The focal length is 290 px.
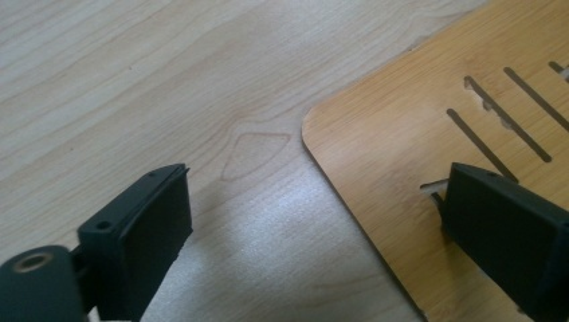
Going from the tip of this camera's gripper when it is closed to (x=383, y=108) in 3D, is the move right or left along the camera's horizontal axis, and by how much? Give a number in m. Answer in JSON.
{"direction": "right", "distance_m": 0.027}

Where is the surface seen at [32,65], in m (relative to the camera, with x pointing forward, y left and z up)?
(0.133, 0.116, 0.044)

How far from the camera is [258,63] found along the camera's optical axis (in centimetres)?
12.5

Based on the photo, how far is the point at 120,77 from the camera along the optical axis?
0.420 ft

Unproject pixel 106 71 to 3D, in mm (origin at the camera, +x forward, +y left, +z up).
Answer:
(129, 80, 40)

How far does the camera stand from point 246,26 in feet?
0.433

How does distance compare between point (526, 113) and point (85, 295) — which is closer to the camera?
point (85, 295)

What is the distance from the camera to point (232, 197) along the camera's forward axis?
108mm

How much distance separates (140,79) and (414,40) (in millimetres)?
120

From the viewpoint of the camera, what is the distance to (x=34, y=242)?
108 millimetres

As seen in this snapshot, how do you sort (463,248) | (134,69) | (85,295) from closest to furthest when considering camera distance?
(85,295) → (463,248) → (134,69)

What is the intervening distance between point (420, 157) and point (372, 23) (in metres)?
0.064

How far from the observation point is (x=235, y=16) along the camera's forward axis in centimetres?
13.4

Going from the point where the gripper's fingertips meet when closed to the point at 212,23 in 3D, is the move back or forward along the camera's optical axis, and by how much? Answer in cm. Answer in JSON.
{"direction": "forward", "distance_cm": 2.1}

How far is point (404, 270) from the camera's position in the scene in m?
0.094

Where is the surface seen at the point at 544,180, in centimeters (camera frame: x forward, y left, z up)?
(9.9, -9.0, -0.7)

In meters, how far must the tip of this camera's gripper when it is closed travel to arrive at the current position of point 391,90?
0.046

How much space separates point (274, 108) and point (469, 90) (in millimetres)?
76

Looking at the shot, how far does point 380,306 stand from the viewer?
9.4 cm

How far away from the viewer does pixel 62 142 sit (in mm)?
120

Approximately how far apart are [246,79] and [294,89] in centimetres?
2.1

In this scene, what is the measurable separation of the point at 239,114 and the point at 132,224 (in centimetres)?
6.7

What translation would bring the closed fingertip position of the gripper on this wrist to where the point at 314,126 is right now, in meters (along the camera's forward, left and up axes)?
(0.000, -0.001, 0.020)

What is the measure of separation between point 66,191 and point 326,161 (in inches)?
4.03

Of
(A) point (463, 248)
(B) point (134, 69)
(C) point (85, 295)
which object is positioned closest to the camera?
(C) point (85, 295)

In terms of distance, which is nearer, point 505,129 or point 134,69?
point 505,129
